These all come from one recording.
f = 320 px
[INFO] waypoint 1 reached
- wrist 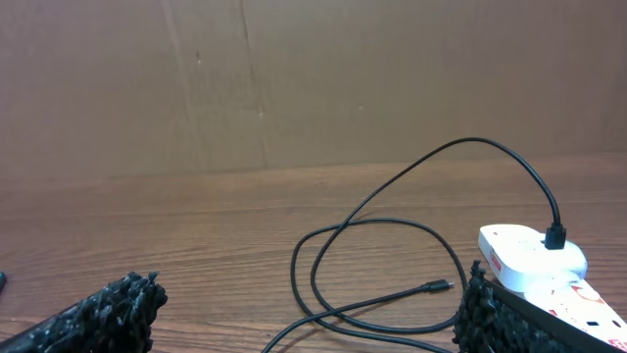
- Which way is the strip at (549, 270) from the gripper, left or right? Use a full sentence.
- In this image, the strip at (549, 270) sits on the gripper's right.
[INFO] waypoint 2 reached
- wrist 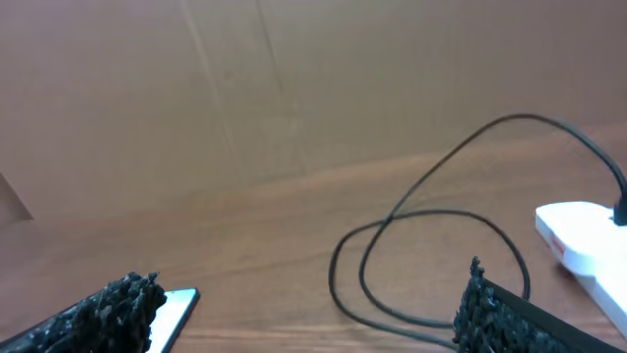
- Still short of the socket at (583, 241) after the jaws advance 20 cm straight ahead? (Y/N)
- N
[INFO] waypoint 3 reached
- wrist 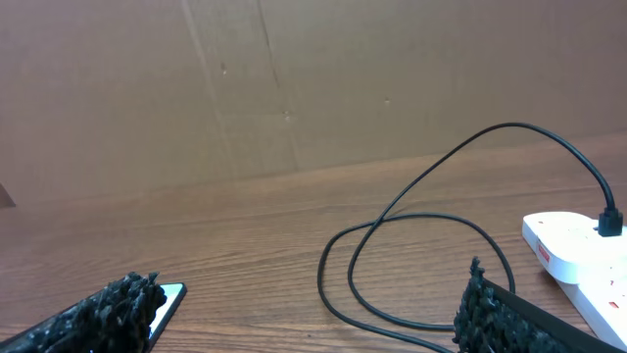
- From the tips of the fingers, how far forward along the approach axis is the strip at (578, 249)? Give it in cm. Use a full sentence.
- Moving straight along its axis, the tool tip reaches the level of the strip at (578, 249) after 13.9 cm.
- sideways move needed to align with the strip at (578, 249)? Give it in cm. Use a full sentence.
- To line the gripper up with the strip at (578, 249), it needs to move 21.8 cm right.
